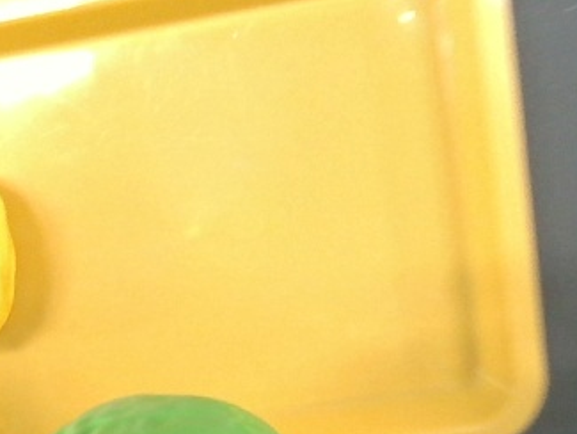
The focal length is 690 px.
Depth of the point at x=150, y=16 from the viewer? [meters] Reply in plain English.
From the lens, the point at x=150, y=16 is about 0.347m away.
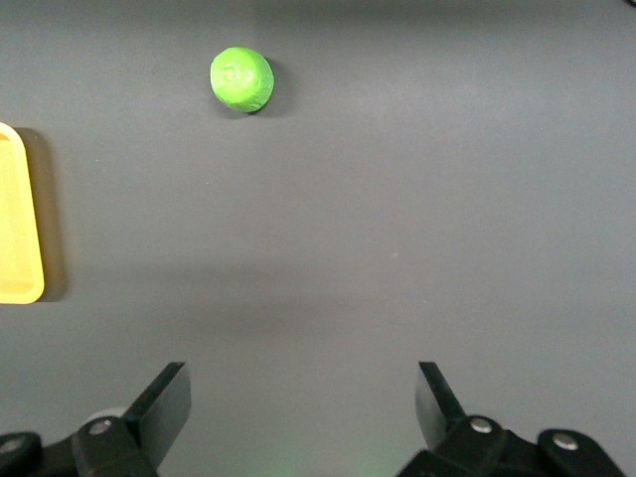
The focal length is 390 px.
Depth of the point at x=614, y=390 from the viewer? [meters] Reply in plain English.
From the lens, the point at x=614, y=390 is about 0.592m away.
